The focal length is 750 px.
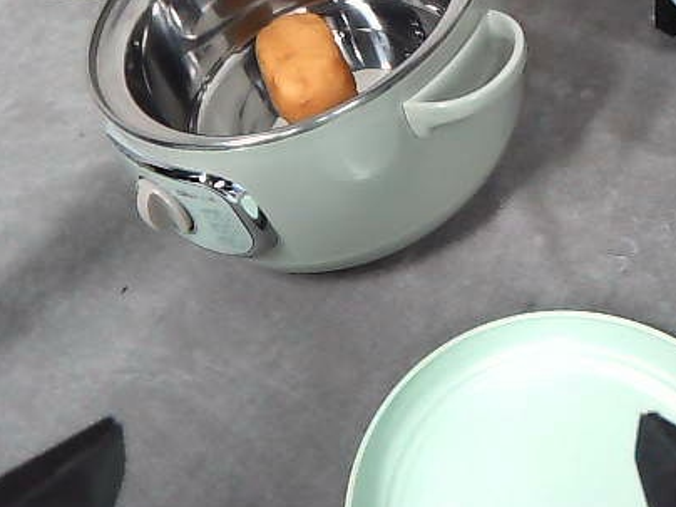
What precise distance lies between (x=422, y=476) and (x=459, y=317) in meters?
0.096

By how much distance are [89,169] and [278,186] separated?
0.283 meters

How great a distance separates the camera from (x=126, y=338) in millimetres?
502

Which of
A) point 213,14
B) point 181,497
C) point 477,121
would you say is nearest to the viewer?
point 477,121

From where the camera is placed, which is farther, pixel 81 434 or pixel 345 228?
pixel 345 228

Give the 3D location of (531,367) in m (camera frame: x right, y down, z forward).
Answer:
(0.100, 0.059, 0.386)

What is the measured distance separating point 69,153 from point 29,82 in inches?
4.84

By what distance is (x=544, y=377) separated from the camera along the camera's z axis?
0.383 metres

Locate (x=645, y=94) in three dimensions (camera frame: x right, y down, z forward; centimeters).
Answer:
(19.5, -10.1, 47.3)

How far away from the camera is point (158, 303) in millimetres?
510

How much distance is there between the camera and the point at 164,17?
492 mm

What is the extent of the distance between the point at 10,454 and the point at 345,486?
22.2 centimetres

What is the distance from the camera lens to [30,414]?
0.493 metres

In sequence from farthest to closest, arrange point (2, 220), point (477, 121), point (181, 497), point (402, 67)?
point (2, 220) > point (181, 497) > point (477, 121) > point (402, 67)

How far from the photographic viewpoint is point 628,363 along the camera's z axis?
37.0 centimetres

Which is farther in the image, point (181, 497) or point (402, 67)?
point (181, 497)

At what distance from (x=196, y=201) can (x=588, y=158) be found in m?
0.238

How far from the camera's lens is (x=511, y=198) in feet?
1.520

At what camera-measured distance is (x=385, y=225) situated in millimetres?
418

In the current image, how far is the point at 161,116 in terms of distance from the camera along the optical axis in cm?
46.4

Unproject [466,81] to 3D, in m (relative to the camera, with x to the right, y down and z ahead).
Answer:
(0.065, -0.087, 0.379)

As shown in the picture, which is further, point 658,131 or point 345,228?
point 658,131
